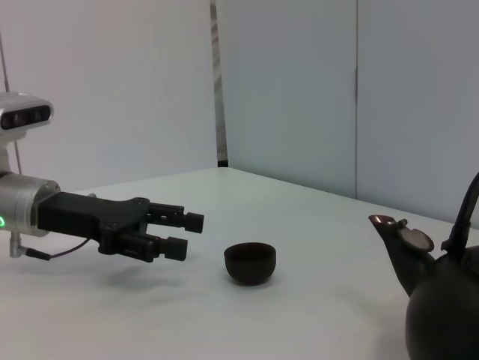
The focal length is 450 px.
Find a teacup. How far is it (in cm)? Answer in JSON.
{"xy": [250, 262], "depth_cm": 42.2}
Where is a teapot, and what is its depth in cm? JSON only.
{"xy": [443, 300], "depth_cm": 25.3}
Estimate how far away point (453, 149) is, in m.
0.58
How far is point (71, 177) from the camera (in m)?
0.84
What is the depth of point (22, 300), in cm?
42.4
